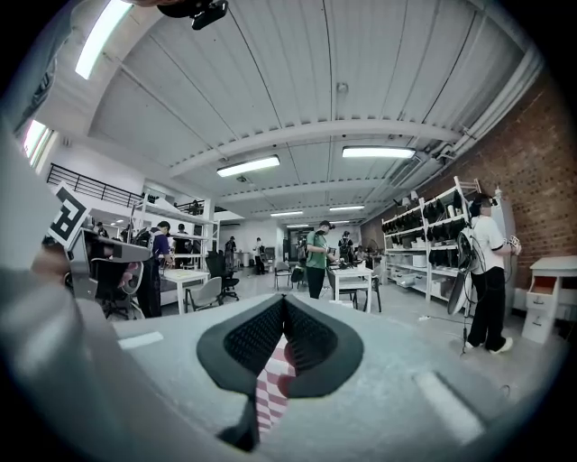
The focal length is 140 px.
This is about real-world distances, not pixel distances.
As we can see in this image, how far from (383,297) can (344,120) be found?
132.77 inches

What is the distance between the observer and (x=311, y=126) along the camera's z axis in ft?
5.32

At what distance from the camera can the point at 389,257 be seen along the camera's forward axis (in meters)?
3.38

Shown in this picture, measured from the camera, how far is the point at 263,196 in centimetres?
378.5

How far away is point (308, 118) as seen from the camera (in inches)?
61.37

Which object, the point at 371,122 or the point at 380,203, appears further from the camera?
the point at 380,203

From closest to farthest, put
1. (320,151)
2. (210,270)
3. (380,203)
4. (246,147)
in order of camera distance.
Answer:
(246,147) < (320,151) < (210,270) < (380,203)

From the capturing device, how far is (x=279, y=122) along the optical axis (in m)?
1.62

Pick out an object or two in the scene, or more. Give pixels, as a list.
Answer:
- cloth (270, 387)

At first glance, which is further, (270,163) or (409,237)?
(409,237)

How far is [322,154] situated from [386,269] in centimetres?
372.9

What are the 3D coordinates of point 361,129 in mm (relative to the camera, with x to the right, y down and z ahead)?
(1016, -1318, 1467)

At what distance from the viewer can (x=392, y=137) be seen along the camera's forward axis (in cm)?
166.5

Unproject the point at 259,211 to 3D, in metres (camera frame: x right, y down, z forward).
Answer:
(-1.021, -0.581, 5.085)

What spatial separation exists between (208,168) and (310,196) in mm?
2937

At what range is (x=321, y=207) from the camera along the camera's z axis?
15.282ft

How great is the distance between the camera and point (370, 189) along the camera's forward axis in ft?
11.77

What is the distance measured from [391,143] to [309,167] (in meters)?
1.67
